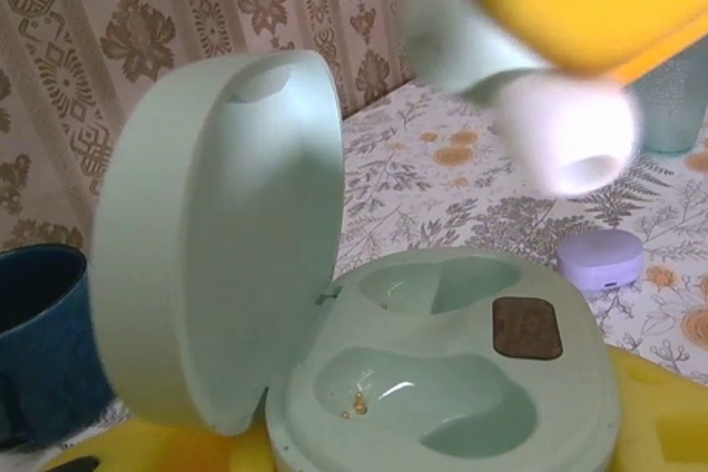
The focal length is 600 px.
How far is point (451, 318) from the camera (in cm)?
7.7
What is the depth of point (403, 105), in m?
0.739
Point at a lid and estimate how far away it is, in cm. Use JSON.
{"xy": [222, 204], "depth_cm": 7.1}
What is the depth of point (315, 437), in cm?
5.7
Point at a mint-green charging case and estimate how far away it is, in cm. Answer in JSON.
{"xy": [435, 400], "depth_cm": 6.5}
